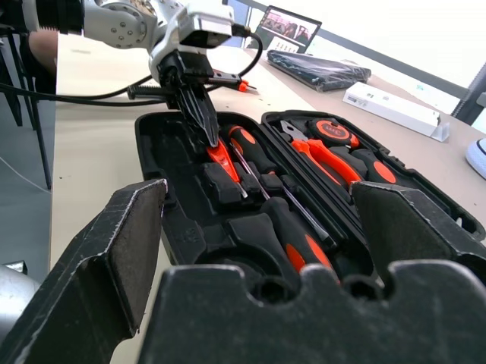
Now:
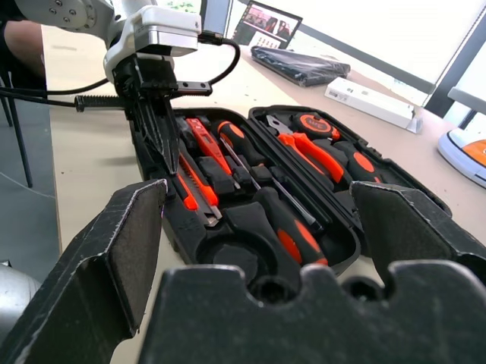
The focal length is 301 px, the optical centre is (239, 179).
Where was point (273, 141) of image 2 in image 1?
[286, 148]
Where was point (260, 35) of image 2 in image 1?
[278, 40]
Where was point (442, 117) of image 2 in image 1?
[470, 124]
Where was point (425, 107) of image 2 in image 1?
[455, 115]
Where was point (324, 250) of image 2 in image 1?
[337, 269]
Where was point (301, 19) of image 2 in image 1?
[320, 23]
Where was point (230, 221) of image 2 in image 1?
[233, 233]
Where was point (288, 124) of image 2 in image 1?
[304, 130]
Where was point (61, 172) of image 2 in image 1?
[59, 177]
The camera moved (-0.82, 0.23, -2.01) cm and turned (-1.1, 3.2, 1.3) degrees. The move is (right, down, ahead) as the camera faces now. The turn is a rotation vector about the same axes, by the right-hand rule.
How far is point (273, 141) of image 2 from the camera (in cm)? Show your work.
In image 1: (286, 148)
Lens distortion: small
Without the rotation = (286, 148) rotated by (1.1, -3.2, -1.3) degrees = (268, 142)
Shift in x = 268 - 273 = -5 px, too small to triangulate
Depth by eye ≈ 33.4 cm
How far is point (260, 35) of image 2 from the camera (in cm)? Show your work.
In image 1: (278, 40)
Lens distortion: small
Without the rotation = (278, 40) rotated by (1.1, -3.2, -1.3) degrees = (258, 33)
Shift in x = 258 - 260 = -2 px, too small to triangulate
Depth by eye ≈ 103.2 cm
